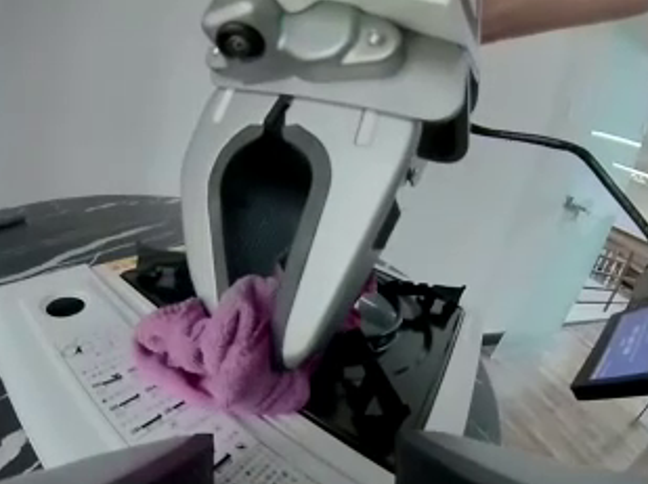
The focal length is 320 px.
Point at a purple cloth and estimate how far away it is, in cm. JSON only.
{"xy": [214, 361], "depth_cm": 12.1}
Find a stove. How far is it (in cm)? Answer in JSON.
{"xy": [401, 327], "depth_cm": 23.2}
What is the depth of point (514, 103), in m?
1.191
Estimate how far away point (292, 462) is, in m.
0.113
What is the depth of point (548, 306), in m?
1.923
